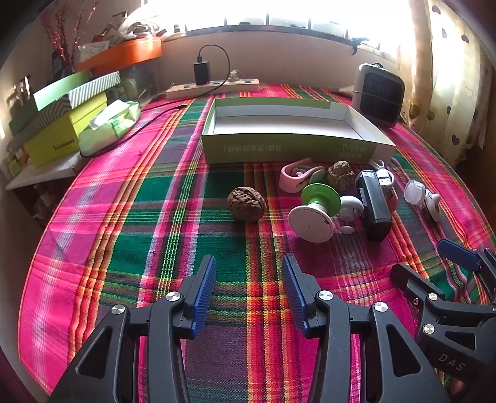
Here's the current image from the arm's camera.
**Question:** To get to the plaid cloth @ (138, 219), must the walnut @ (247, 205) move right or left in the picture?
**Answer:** Left.

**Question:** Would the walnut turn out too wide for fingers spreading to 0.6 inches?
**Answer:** Yes.

